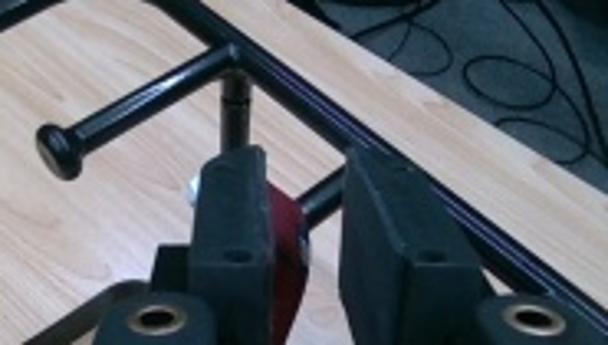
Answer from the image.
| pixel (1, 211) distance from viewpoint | 35.4 centimetres. |
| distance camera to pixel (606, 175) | 137.1 centimetres. |
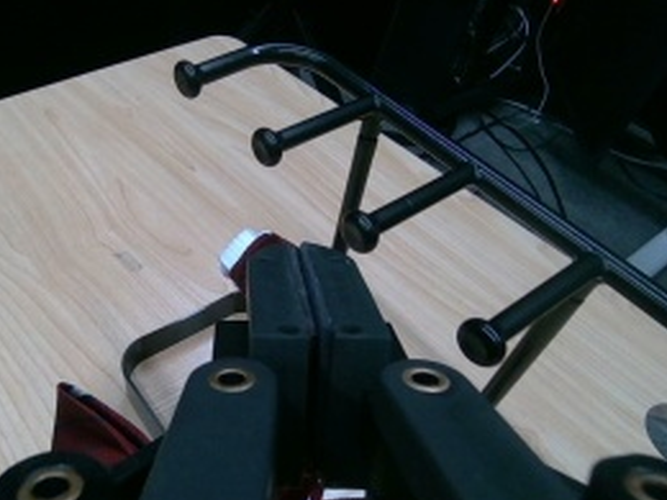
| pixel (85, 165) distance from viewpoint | 42.8 centimetres. |
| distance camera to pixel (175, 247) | 38.7 centimetres. |
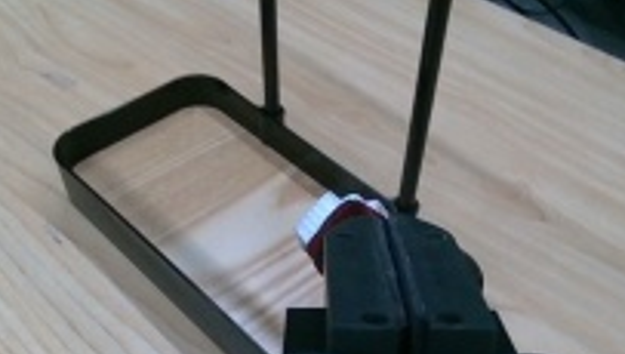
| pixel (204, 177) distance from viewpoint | 34.2 centimetres. |
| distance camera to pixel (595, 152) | 38.7 centimetres. |
